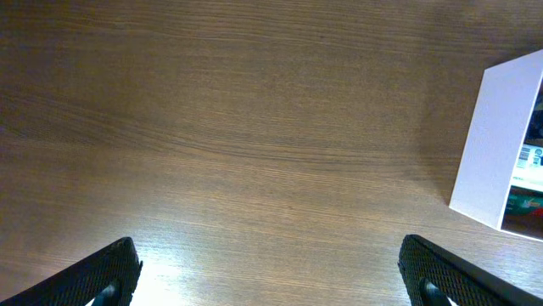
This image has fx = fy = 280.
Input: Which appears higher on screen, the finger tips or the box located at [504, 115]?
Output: In the photo, the box located at [504, 115] appears higher than the finger tips.
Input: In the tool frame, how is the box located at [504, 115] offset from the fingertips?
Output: It's 0.260 m right, 0.024 m down and 0.224 m forward.
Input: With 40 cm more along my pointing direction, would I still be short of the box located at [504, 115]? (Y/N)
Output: N
